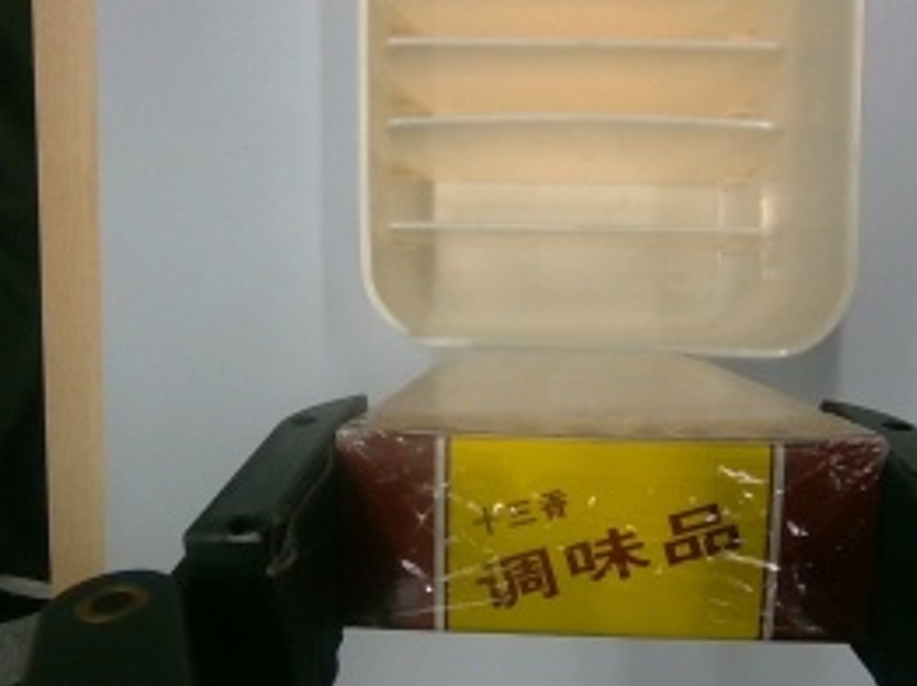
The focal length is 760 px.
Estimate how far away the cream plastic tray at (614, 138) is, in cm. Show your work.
True span ≈ 14.9 cm
Opposite edges: (365, 178), (855, 178)
Span in the image = 855 - 365 = 490 px
Depth = focal length * true span / span in the image = 760 * 14.9 / 490 = 23.1 cm
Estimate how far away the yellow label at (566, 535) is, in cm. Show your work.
True span ≈ 3.5 cm
Opposite edges: (447, 532), (769, 541)
Span in the image = sqrt((769 - 447)^2 + (541 - 532)^2) = 322 px
Depth = focal length * true span / span in the image = 760 * 3.5 / 322 = 8.3 cm
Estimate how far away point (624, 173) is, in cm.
28.0
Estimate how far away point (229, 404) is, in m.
0.30
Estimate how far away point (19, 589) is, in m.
0.41
